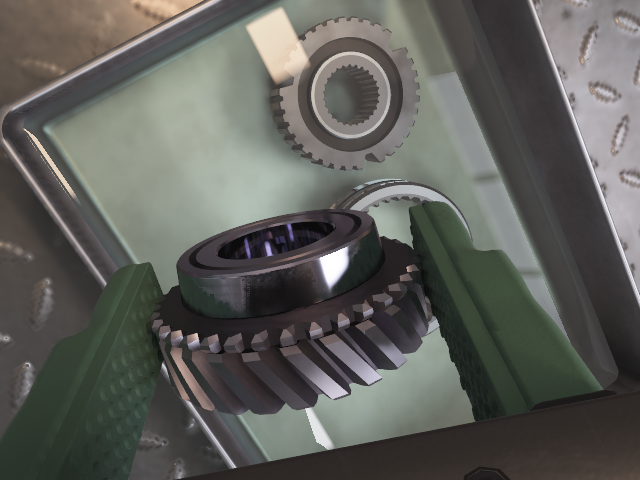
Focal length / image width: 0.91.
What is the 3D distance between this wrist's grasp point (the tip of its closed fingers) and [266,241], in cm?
0.9

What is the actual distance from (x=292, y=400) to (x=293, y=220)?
0.053 meters

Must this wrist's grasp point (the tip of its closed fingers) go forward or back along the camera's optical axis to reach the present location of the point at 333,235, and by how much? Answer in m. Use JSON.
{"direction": "back", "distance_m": 0.021}

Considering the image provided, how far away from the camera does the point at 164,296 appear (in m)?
0.147

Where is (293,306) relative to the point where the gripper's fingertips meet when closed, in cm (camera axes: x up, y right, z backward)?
(-0.6, 0.3, 3.4)

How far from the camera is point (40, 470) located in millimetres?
90

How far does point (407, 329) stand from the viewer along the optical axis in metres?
0.125

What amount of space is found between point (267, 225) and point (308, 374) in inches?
2.02

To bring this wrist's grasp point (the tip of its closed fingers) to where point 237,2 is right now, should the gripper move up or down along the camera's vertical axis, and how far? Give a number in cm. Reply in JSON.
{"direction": "up", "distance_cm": 9.4}

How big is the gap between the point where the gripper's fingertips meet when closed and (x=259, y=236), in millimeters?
11

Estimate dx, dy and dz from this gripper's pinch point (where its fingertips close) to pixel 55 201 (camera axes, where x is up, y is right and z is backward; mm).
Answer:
(20, -79, -40)

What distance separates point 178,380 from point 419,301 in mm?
57

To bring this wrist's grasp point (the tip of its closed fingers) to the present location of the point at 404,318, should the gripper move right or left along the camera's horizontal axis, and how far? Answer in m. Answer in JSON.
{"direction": "right", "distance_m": 0.027}

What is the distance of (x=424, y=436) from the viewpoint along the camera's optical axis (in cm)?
6.3

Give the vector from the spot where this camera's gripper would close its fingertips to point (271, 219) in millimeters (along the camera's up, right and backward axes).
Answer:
(13, -5, -8)

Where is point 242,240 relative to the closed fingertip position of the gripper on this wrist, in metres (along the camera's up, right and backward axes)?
(0.007, -0.011, 0.002)

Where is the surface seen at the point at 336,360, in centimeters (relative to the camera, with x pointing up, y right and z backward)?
(-2.4, 0.3, -11.8)

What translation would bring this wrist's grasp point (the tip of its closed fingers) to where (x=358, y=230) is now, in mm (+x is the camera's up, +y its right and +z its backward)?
(9, 17, 21)

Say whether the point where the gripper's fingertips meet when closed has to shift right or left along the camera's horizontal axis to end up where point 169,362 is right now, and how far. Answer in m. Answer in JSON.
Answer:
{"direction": "left", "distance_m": 0.025}

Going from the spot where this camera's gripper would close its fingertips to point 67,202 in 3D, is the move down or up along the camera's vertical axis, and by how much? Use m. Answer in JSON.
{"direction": "up", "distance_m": 0.021}
